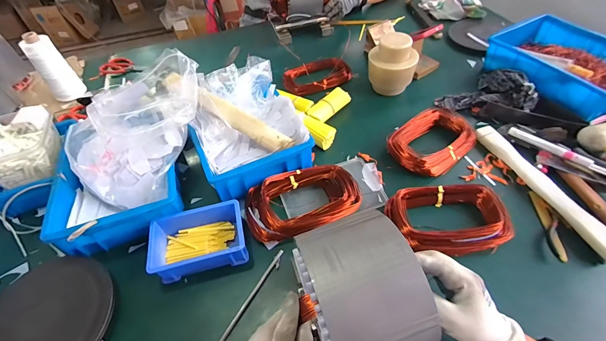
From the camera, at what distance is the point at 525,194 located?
22.30 inches

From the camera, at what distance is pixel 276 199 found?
0.582 metres

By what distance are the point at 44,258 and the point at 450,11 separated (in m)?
1.242

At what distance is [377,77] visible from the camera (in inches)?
28.85

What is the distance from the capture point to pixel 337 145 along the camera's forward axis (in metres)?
0.676

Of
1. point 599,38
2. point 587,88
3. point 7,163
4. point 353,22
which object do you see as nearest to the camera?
point 7,163

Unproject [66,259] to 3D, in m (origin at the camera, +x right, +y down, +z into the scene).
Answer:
(-0.401, 0.151, 0.525)

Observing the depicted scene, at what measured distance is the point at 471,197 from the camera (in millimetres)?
546

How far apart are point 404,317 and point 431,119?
19.94 inches

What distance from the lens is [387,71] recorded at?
706 millimetres

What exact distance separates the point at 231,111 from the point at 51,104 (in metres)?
0.586

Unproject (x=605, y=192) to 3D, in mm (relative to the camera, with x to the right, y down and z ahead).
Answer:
(553, 40, 568)

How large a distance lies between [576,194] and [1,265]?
3.314ft

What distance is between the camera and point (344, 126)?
2.355ft

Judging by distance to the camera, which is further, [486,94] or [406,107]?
[406,107]

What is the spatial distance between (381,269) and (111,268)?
0.442 metres

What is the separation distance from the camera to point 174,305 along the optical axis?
1.615 feet

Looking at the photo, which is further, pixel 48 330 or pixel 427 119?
pixel 427 119

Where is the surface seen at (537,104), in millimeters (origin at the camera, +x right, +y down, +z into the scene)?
(521, -147, 687)

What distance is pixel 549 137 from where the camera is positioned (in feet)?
2.066

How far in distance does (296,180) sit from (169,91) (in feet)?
1.117

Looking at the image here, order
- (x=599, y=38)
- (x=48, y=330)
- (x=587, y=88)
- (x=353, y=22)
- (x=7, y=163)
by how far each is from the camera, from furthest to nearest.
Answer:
(x=353, y=22), (x=599, y=38), (x=587, y=88), (x=7, y=163), (x=48, y=330)

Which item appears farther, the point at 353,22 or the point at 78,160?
the point at 353,22
